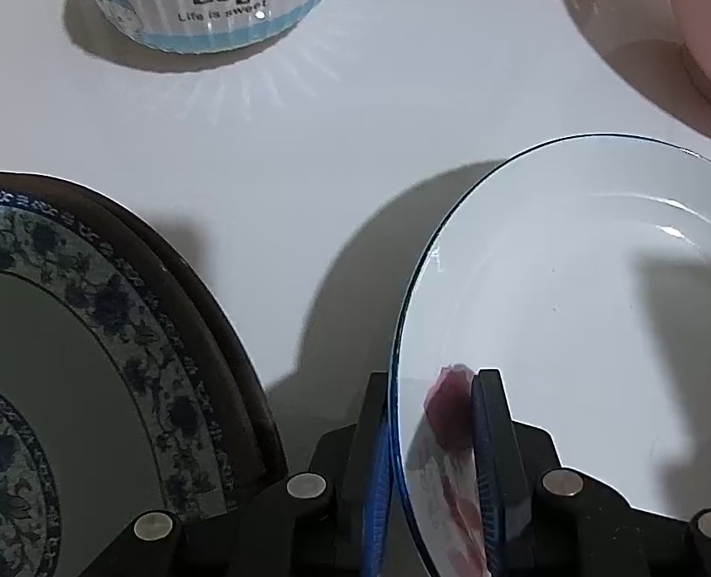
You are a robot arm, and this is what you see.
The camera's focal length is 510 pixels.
Checking: how far is the spot at (x=275, y=262) from my camera right now, in millimetres? Roughly is fine.
161
Looking at this photo, what's the depth of the spot at (x=462, y=146), in millimetres? Roughly is fine.
182
Is the spot at (x=422, y=67) nearer to the camera than the spot at (x=505, y=190), or the other way round?
spot at (x=505, y=190)
